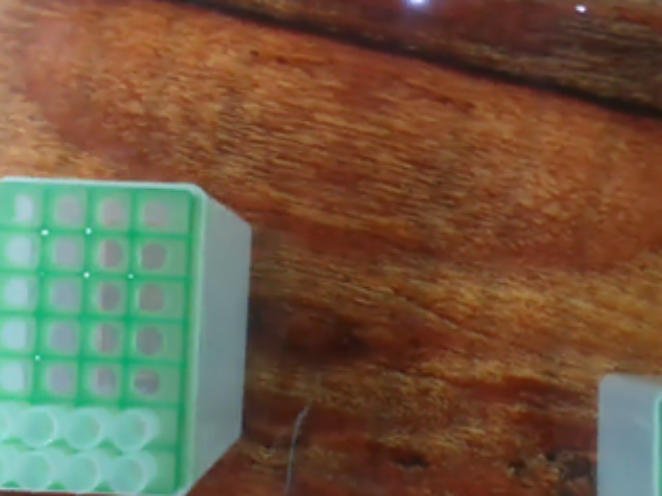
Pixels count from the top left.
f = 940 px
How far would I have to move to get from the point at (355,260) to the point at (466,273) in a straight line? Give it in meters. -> 0.060 m
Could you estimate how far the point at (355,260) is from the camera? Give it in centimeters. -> 50.6 cm
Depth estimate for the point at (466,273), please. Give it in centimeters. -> 50.2 cm
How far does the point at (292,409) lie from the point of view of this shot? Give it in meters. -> 0.504 m
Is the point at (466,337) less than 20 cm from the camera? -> no
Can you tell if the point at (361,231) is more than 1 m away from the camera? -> no
